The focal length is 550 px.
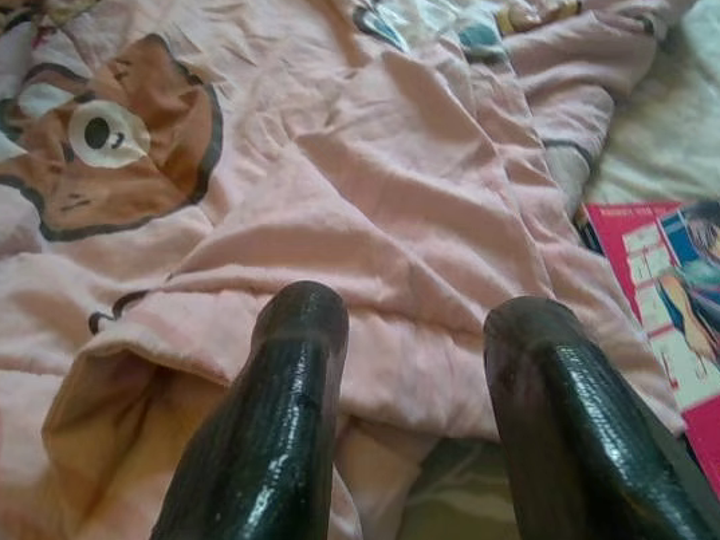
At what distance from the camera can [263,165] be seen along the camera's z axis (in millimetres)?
359

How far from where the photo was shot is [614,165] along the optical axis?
41.5cm

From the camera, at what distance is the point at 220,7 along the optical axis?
0.50 meters

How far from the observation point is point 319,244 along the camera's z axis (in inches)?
10.35

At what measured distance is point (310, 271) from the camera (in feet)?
0.83

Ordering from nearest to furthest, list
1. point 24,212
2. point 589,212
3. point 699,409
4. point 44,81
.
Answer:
point 699,409 < point 24,212 < point 589,212 < point 44,81

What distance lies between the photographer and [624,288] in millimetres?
319

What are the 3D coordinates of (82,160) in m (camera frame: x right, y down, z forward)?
(-0.184, -0.073, 0.364)

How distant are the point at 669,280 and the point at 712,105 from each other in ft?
0.85

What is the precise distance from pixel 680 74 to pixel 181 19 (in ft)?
1.54

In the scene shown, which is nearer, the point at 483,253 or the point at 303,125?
the point at 483,253

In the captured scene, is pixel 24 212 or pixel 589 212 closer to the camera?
pixel 24 212

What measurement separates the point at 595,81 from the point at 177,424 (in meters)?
0.41

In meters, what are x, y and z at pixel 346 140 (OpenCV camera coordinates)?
(-0.009, -0.083, 0.347)

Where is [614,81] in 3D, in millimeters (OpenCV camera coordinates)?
(212, -157, 444)

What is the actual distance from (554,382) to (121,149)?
37.2 cm

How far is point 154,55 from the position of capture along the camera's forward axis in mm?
430

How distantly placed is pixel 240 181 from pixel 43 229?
0.382 feet

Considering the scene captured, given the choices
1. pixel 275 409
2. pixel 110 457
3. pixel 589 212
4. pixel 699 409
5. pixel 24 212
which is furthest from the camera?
pixel 589 212

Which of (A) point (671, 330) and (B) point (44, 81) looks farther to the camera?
(B) point (44, 81)

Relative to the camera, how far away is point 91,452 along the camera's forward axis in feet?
0.66

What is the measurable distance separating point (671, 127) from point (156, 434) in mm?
465

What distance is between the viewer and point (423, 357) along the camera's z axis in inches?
9.40
